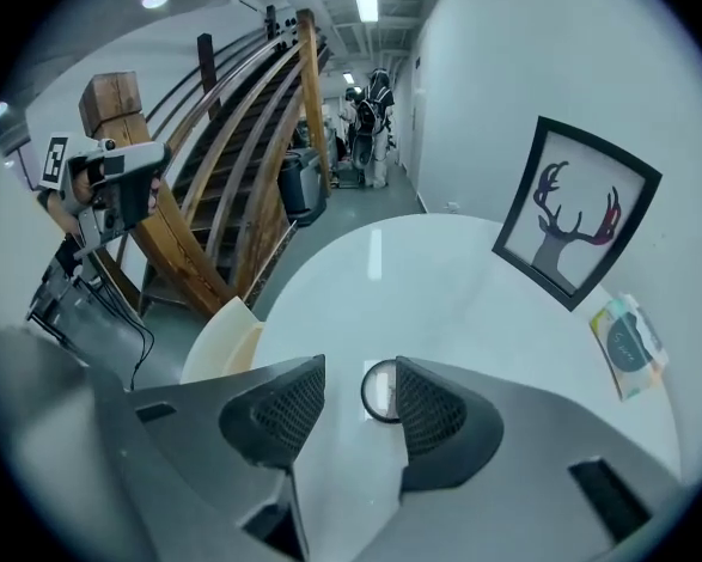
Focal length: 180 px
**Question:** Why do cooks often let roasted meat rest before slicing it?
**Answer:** Resting helps the meat hold on to more of its juices when it is cut.

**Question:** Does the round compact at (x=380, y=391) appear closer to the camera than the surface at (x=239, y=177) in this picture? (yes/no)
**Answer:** yes

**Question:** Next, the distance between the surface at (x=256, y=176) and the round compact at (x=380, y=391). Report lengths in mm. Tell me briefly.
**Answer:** The surface at (x=256, y=176) and the round compact at (x=380, y=391) sit about 1466 millimeters from each other.

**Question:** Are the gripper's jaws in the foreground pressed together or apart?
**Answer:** The jaws are apart, with a gap between them.

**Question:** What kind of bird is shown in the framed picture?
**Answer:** It isn't a bird; it shows a deer with antlers.

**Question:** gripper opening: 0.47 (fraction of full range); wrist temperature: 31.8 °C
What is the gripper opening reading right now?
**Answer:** 0.47 of full range.

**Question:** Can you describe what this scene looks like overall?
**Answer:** A gripper is held over a white table in an indoor hallway, with a framed picture and a small packet along the table's right side. A wooden staircase rises on the left, and another handheld gripper device is visible in front of it. Farther down the corridor, people stand among some equipment.

